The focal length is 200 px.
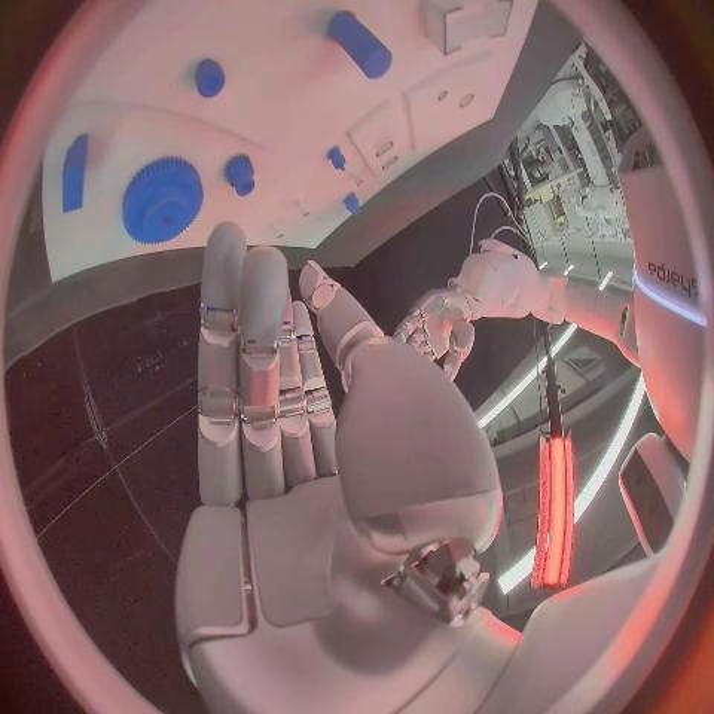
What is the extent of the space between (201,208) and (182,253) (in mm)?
56

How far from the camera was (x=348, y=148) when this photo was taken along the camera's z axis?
0.176 meters

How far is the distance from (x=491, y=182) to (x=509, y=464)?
292.7 cm

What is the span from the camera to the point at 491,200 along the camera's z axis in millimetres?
604

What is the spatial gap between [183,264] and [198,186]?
4.21 inches

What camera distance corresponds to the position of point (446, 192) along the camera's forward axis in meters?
0.513

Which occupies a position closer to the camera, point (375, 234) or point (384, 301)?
point (375, 234)

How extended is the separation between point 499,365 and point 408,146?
55.02 inches

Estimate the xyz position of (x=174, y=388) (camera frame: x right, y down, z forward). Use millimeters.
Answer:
(-567, 85, 499)

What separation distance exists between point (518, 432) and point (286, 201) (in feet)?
12.522

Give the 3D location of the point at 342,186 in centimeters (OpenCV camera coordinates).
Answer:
(-1.1, -19.0, 24.5)

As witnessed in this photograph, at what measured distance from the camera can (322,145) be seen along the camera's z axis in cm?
15.3

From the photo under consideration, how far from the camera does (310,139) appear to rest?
0.139 meters

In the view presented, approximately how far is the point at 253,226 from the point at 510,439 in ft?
12.208

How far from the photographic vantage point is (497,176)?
562mm

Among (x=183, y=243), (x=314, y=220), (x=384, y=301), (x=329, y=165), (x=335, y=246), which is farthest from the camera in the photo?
(x=384, y=301)

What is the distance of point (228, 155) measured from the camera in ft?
0.342

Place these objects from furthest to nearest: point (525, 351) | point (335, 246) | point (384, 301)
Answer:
point (525, 351), point (384, 301), point (335, 246)

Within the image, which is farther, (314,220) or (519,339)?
(519,339)

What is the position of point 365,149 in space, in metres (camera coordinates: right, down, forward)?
(0.017, -0.188, 0.183)

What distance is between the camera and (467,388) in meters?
1.199

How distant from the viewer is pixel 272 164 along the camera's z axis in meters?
0.142

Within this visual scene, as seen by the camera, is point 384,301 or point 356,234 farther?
point 384,301
